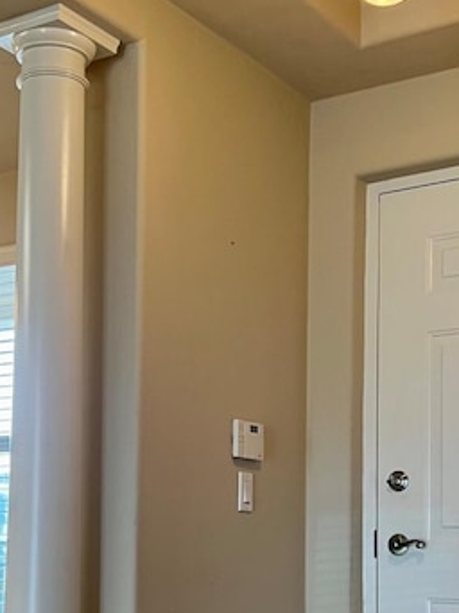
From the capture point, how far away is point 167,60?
2.95 meters

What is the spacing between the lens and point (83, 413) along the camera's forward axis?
269cm

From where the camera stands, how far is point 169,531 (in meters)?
2.71

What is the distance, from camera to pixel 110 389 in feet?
8.88

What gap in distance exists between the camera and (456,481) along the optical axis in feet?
10.4

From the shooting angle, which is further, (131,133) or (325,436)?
(325,436)

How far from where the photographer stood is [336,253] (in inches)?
136

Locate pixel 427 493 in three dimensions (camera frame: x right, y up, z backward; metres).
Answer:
(0.59, -0.56, -3.21)

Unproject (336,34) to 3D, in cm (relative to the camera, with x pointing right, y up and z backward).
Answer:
(29, 73, -316)

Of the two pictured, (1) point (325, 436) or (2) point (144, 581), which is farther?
(1) point (325, 436)

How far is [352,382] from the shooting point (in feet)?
11.0

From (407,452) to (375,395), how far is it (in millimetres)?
208

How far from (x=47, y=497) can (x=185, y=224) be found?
832mm

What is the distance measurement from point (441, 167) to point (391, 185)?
0.17 m

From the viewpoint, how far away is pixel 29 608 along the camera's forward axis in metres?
2.46

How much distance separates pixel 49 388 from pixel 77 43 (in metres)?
0.84

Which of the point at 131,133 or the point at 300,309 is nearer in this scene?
the point at 131,133

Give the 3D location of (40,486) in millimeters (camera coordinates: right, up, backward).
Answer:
(-447, -424, -2521)

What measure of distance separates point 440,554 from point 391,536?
0.16m

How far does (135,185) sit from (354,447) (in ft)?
3.59

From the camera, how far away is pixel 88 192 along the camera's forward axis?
2865mm
